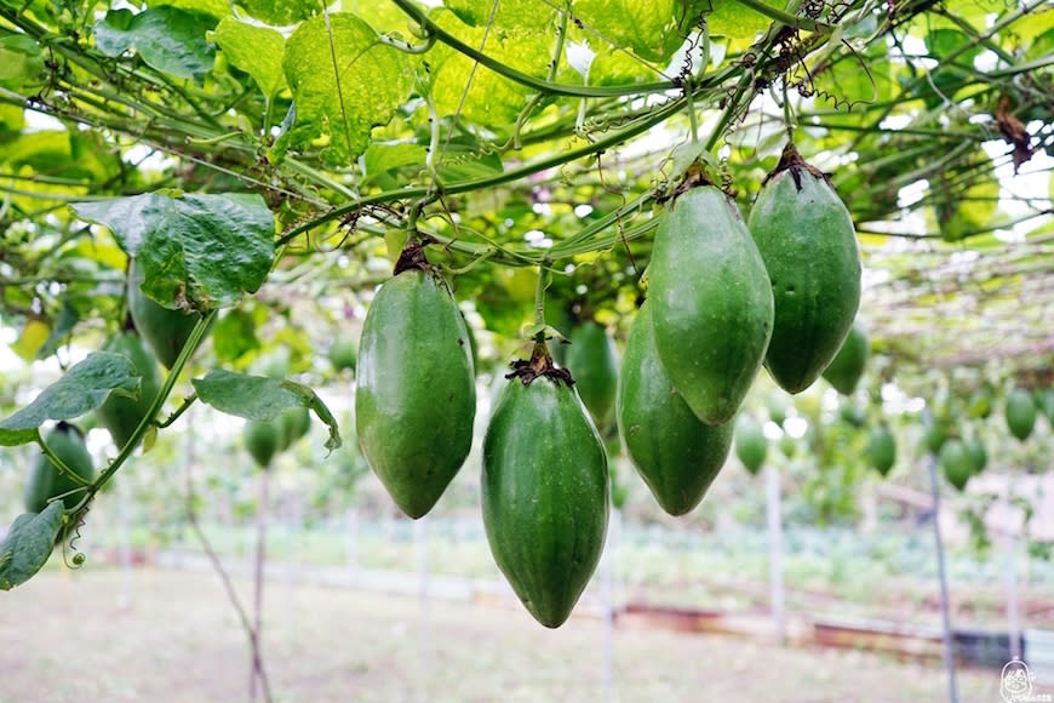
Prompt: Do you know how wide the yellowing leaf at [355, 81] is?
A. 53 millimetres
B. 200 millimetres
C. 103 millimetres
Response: C

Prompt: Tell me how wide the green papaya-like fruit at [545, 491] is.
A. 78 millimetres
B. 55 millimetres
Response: A

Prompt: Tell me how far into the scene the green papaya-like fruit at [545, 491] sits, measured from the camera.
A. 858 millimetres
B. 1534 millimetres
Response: A

